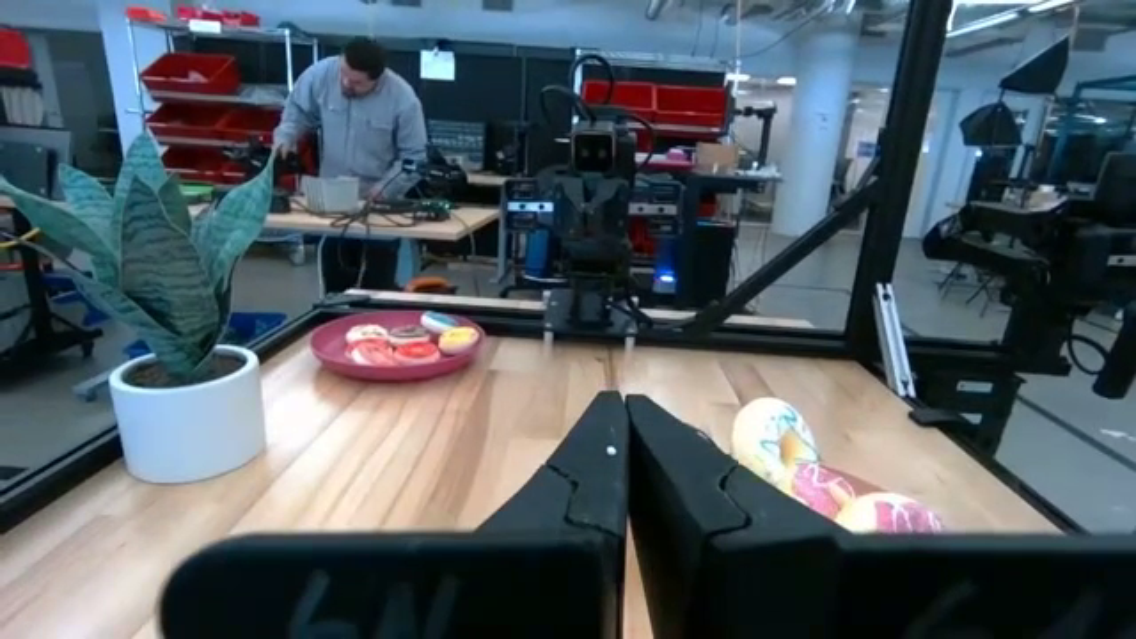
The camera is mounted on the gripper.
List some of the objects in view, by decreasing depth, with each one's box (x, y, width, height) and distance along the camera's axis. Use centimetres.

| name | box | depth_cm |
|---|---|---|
| red plastic bin | [147, 103, 84, 35] | 437.7 |
| red plastic bin | [140, 53, 100, 41] | 437.1 |
| red plastic bin | [218, 108, 62, 38] | 436.9 |
| metal shelving unit | [126, 18, 194, 246] | 428.5 |
| red plastic bin | [655, 85, 73, 43] | 363.0 |
| wooden workbench | [0, 195, 499, 46] | 236.6 |
| donut | [421, 311, 39, 23] | 72.2 |
| donut | [387, 325, 43, 21] | 69.3 |
| donut | [438, 327, 43, 30] | 67.5 |
| red plate | [311, 311, 174, 71] | 65.9 |
| donut | [394, 341, 48, 25] | 65.1 |
| donut | [346, 339, 52, 27] | 62.6 |
| wooden workbench | [0, 337, 1053, 302] | 47.2 |
| potted snake plant | [0, 135, 272, 348] | 41.0 |
| donut | [731, 398, 87, 88] | 39.5 |
| donut | [779, 463, 78, 57] | 35.3 |
| donut | [836, 492, 107, 42] | 30.1 |

